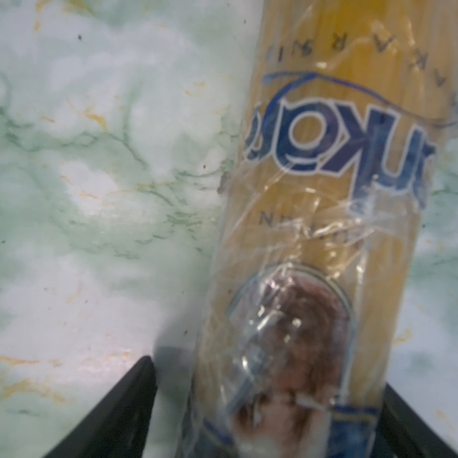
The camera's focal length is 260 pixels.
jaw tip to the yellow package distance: 0.095m
